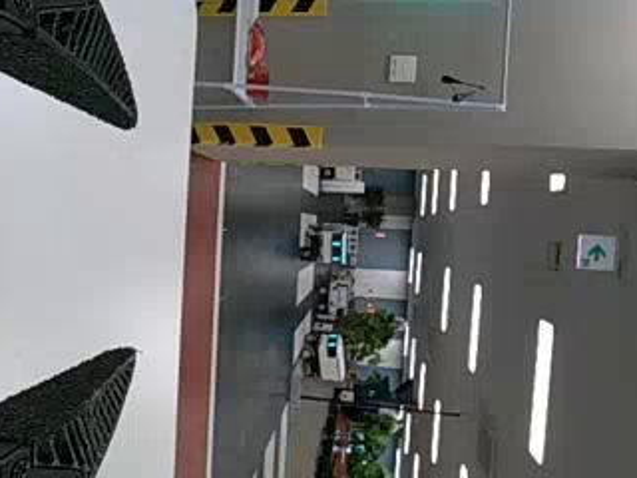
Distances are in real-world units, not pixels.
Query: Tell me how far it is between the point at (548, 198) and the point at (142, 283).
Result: ~4.27 meters
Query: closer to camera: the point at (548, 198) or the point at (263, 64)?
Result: the point at (263, 64)
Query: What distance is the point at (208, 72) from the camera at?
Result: ~2.10 meters
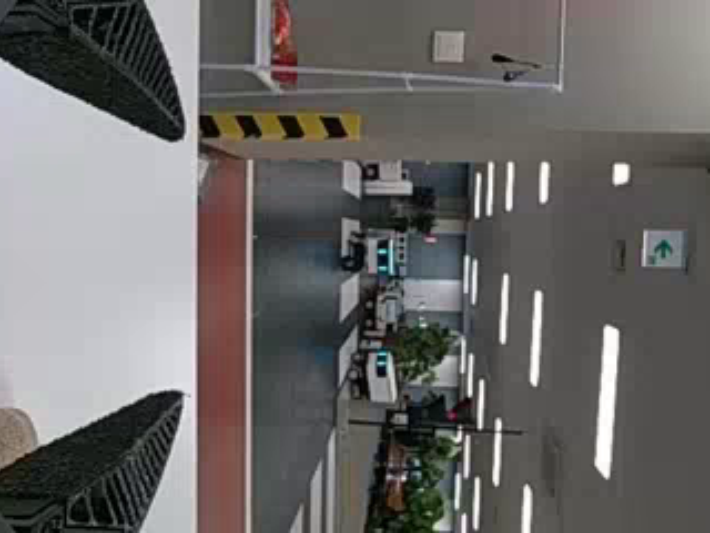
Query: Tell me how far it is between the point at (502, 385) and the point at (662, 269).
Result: ~5.59 meters
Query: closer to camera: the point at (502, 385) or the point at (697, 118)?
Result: the point at (697, 118)
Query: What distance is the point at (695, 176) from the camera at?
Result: ~2.72 meters
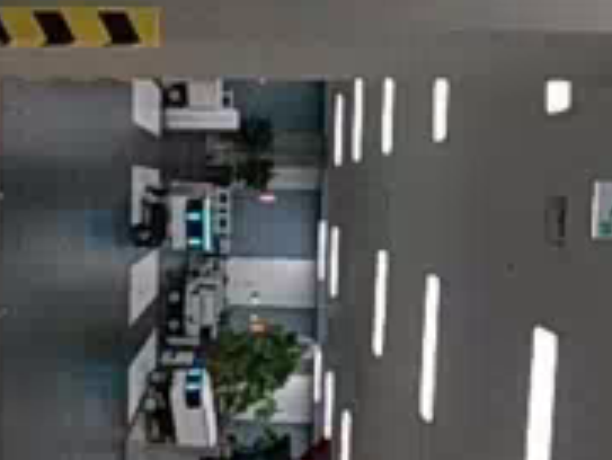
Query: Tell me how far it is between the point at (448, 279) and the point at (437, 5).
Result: ~4.28 meters
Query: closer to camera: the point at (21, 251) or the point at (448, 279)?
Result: the point at (21, 251)
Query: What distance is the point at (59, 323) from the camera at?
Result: ~4.16 meters
